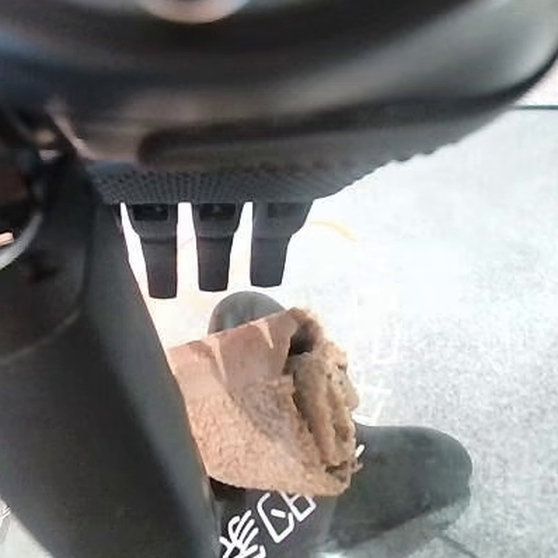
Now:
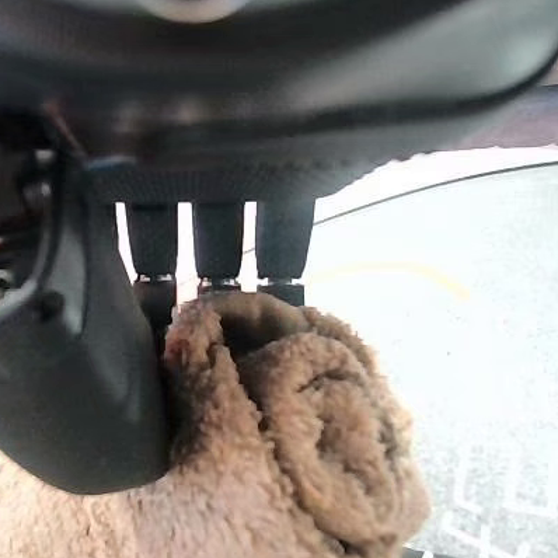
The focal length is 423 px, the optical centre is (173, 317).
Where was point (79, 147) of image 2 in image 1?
on the gripper
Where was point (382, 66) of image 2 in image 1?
on the gripper
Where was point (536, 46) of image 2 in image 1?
on the gripper
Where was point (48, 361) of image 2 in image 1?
on the gripper
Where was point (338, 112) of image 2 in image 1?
on the gripper
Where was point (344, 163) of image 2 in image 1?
on the gripper
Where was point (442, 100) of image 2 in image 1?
on the gripper
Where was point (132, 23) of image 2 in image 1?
on the gripper
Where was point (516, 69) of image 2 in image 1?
on the gripper
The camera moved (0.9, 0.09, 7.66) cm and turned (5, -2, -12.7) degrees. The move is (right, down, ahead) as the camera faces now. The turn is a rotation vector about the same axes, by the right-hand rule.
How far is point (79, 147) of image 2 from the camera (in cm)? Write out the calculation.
Same point in image 1: it moves with the camera, so can't triangulate
Depth ≈ 6.2 cm
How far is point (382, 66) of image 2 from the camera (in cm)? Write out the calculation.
Same point in image 1: it moves with the camera, so can't triangulate
Depth ≈ 4.8 cm
